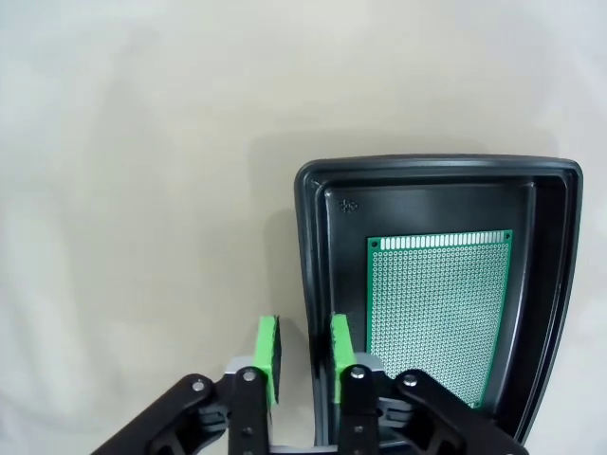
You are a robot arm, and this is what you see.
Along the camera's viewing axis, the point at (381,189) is 15.1 centimeters out.
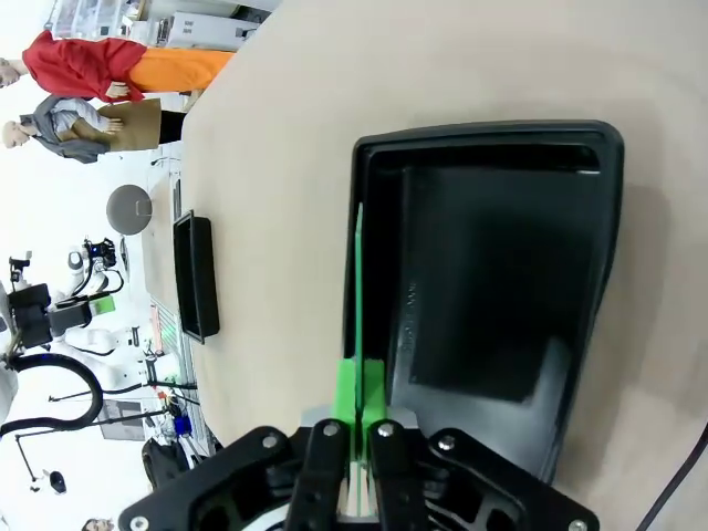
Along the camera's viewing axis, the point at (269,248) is 37.7 centimeters out.
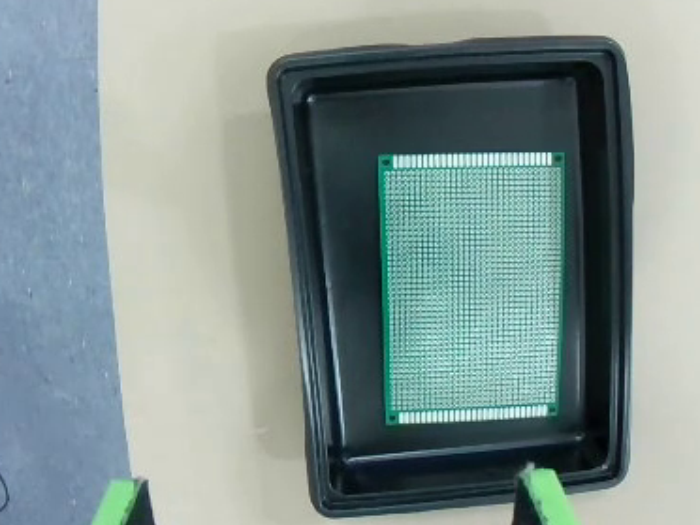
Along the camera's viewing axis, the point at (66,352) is 120.2 centimeters out.
